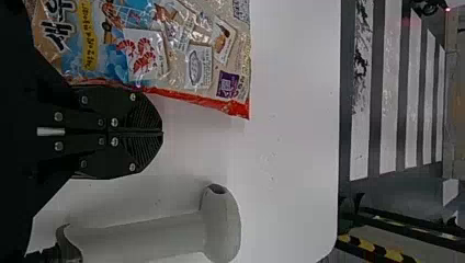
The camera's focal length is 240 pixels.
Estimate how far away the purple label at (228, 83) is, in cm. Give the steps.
Physical size ≈ 2.5 cm
Edges: (226, 98), (230, 74)
Apparent size = √((230 - 226)² + (98 - 74)²) = 24 px
Depth = focal length × physical size / apparent size = 240 × 2.5 / 24 = 25.0 cm
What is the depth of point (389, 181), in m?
2.88
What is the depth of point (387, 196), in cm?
285.5
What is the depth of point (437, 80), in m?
4.42
